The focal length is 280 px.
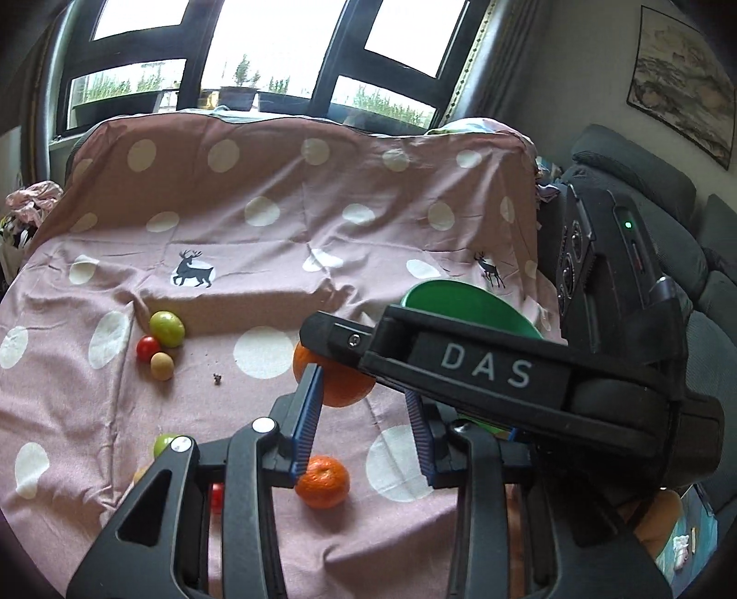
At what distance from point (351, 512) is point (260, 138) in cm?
62.8

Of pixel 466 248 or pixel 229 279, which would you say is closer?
pixel 229 279

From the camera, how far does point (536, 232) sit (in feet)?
2.191

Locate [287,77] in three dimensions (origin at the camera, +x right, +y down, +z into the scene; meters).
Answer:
(-0.360, -0.983, 0.910)

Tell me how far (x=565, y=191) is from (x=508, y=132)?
32.4cm

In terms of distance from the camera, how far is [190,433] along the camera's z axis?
0.626ft

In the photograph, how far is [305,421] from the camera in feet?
0.273

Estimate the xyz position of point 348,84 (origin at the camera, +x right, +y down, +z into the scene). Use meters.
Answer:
(-0.093, -0.985, 1.002)

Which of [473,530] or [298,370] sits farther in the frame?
[298,370]

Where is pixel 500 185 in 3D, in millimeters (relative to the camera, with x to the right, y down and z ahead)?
(329, -290, 610)

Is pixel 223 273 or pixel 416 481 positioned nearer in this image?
pixel 416 481

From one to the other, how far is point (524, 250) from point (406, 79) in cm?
103.6

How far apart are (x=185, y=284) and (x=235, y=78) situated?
1.109 m

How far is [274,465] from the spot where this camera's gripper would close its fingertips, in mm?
71

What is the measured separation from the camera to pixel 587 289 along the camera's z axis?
0.082m

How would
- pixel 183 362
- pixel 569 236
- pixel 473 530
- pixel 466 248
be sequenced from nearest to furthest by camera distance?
pixel 473 530 < pixel 569 236 < pixel 183 362 < pixel 466 248

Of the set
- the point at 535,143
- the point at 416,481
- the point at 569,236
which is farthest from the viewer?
the point at 535,143

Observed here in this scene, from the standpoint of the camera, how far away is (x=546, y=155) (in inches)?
39.09

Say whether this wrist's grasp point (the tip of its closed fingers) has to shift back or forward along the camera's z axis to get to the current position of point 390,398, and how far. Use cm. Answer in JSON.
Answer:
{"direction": "forward", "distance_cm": 12.2}

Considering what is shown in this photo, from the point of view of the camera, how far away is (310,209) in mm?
514

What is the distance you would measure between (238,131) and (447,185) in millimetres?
493

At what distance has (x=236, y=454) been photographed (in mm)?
62

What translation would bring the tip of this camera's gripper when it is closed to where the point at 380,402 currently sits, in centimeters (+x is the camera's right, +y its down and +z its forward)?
(1.0, 5.9, 12.2)

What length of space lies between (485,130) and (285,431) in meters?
0.857

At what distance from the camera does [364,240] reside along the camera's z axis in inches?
20.89

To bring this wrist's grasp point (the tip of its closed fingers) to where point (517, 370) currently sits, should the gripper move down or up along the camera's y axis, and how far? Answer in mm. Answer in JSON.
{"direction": "up", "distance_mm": 21}

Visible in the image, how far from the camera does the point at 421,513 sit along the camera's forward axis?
6.71 inches
